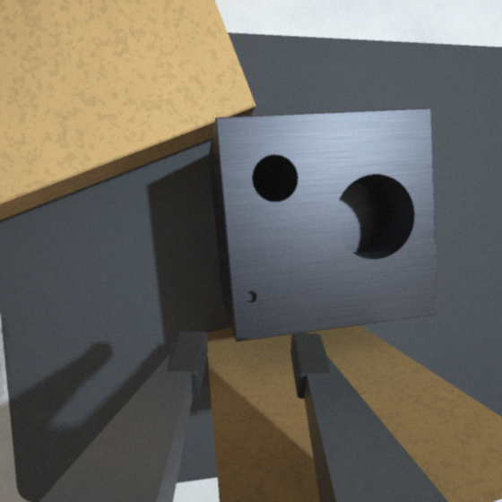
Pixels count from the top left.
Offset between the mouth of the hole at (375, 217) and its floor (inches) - 1.1 inches
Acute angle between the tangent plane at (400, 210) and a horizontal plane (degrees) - 90°
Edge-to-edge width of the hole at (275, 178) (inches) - 0.7 inches
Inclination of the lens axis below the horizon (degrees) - 80°
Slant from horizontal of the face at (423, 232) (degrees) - 0°
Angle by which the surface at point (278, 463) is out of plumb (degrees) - 0°
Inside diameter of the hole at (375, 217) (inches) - 1.4 inches
